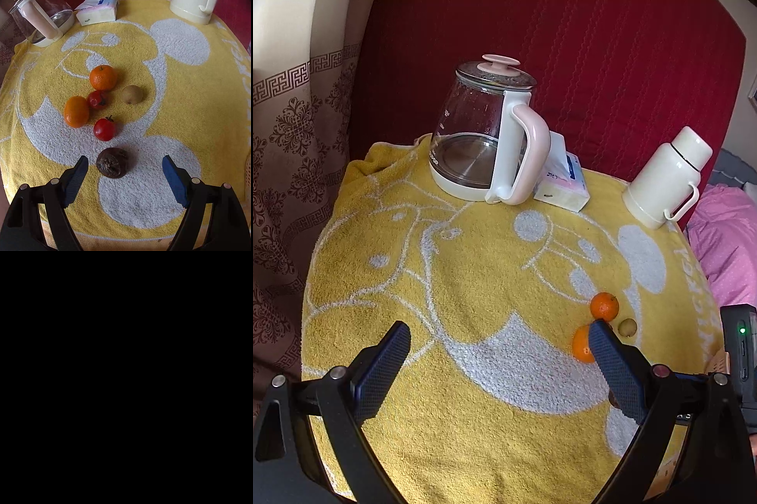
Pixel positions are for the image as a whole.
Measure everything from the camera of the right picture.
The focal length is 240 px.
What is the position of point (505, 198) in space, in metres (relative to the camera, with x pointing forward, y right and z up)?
(0.314, 0.001, 0.071)

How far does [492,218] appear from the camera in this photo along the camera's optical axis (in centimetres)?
34.5

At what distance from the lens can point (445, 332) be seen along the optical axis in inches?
9.07

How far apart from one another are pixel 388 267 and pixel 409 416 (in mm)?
164

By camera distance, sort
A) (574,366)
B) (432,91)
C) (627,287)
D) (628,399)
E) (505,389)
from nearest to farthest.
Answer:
(628,399) < (505,389) < (574,366) < (627,287) < (432,91)

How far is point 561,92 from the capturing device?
701 mm

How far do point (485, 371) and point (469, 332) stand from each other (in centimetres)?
4.6

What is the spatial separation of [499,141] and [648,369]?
278mm

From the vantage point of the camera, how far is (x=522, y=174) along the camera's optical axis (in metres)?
0.269

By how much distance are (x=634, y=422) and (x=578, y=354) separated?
141 mm

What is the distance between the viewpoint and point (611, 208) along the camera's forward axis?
467 millimetres

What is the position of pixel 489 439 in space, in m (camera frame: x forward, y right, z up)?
(0.180, -0.014, -0.182)

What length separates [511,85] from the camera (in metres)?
0.226

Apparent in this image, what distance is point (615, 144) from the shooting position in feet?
2.762

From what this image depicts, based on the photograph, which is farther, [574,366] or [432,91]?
[432,91]

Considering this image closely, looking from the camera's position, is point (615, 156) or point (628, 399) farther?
point (615, 156)

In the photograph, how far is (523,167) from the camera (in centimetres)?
26.2
